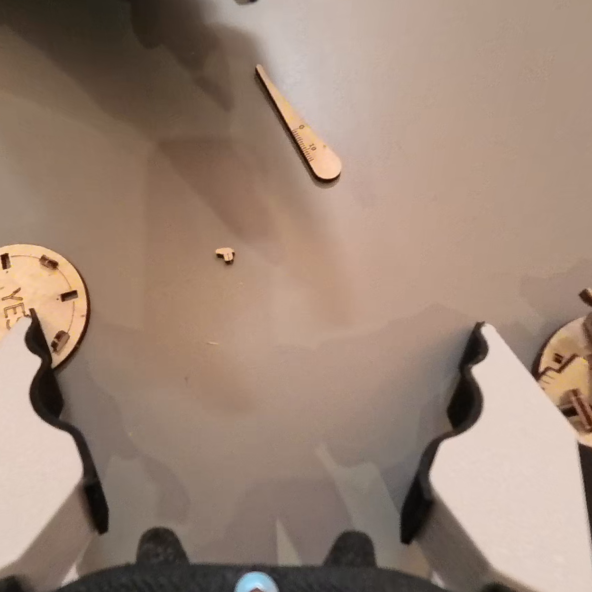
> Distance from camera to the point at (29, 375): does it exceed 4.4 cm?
Yes.
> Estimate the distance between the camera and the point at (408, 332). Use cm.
14.7
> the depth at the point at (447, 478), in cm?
7.0
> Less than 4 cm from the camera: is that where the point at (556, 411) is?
No.
